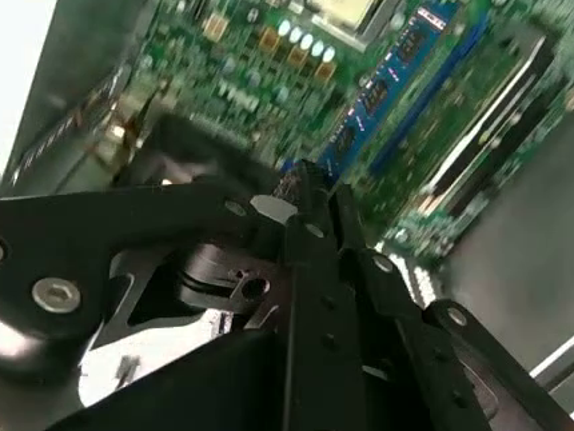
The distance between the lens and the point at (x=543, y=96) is 32 cm.
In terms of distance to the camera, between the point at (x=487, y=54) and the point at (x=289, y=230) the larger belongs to the point at (x=487, y=54).
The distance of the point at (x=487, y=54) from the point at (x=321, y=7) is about 9 cm.
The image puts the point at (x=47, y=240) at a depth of 8 cm.
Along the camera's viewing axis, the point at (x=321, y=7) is 30 cm out.
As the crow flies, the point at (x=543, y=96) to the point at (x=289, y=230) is 26 cm.
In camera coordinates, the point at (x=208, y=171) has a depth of 28 cm.
